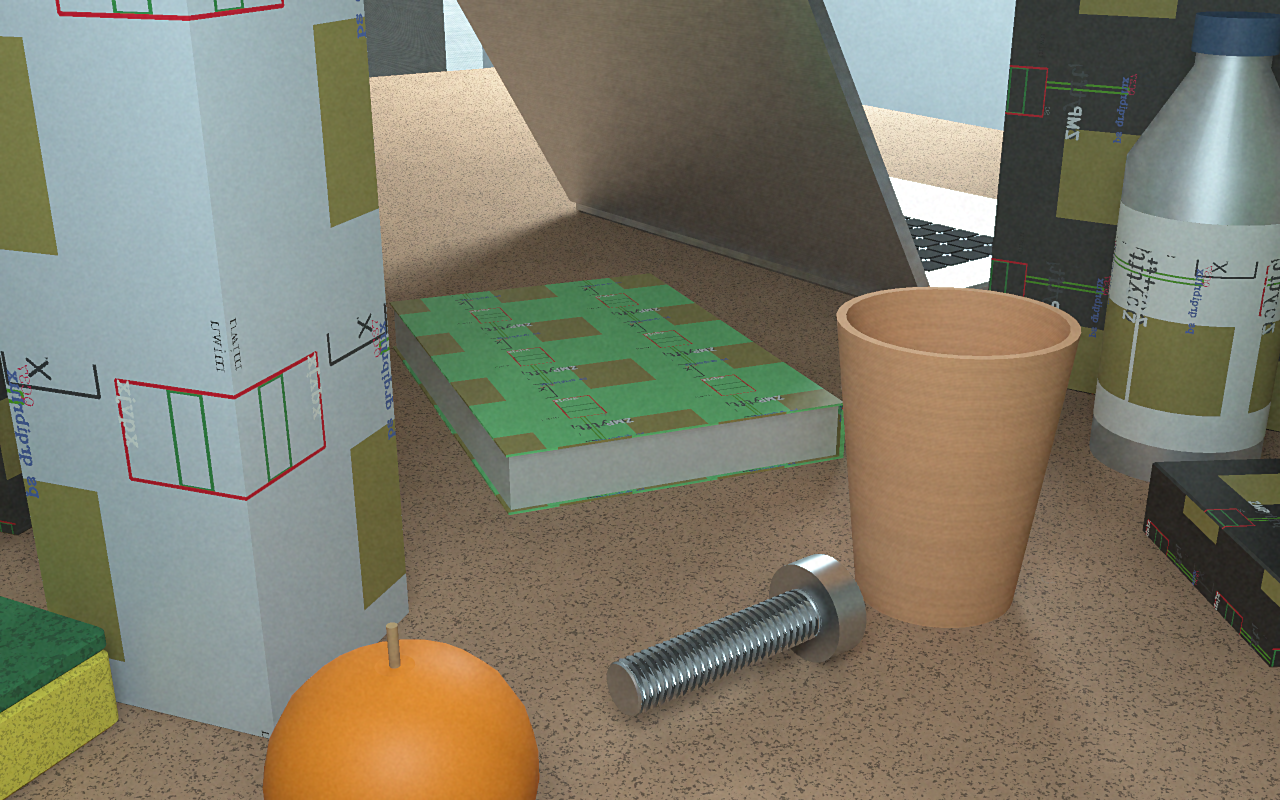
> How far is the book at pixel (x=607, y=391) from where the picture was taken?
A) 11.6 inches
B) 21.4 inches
B) 21.4 inches
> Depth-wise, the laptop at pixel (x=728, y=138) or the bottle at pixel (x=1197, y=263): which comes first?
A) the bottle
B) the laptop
A) the bottle
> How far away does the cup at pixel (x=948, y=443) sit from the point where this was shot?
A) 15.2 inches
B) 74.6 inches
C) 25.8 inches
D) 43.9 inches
A) 15.2 inches
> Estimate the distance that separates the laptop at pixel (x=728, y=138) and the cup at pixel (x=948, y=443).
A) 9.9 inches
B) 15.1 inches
B) 15.1 inches
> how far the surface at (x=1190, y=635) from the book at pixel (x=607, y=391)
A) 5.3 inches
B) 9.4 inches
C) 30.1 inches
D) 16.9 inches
B) 9.4 inches
